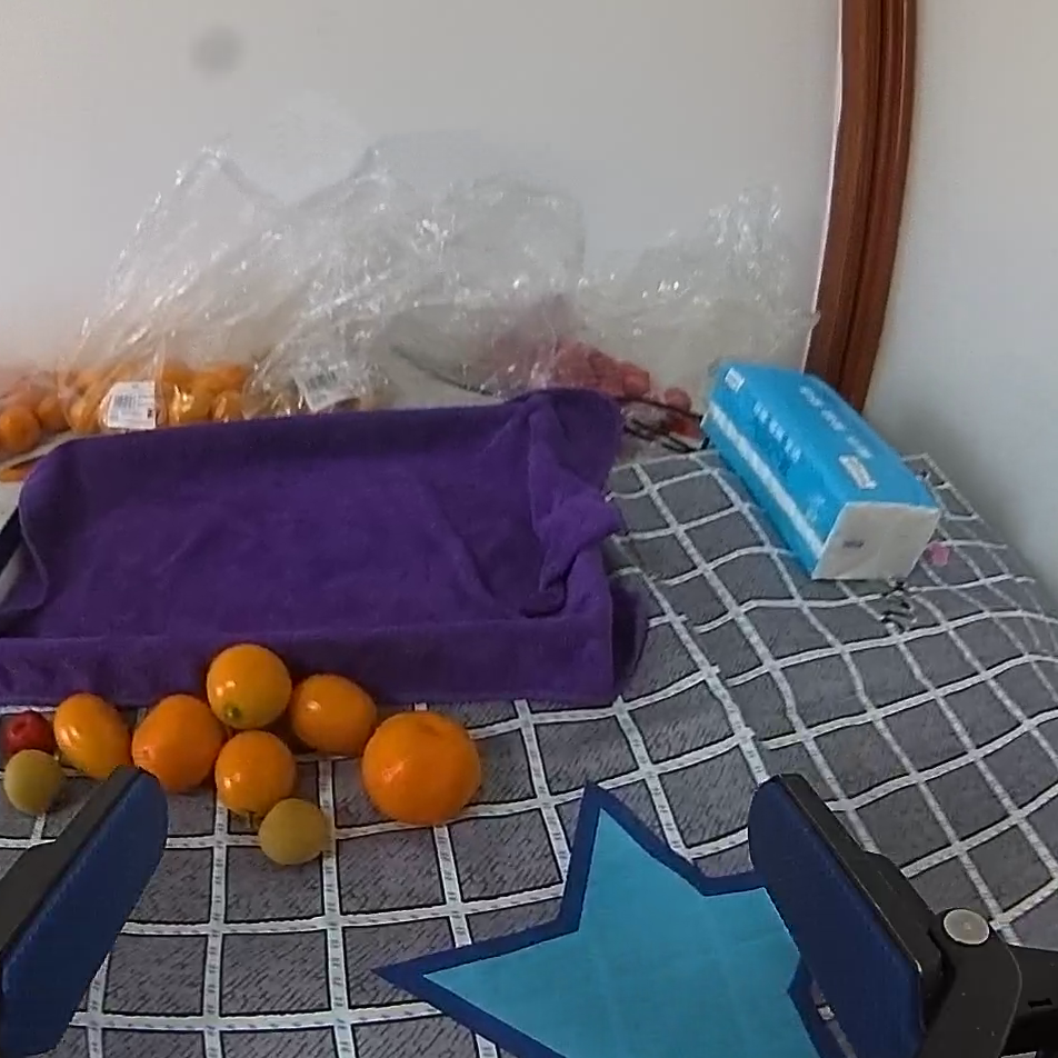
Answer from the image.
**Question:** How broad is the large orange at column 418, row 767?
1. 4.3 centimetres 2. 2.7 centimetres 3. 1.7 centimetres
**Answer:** 1

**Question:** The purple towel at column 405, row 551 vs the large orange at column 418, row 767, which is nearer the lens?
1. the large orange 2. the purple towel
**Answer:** 1

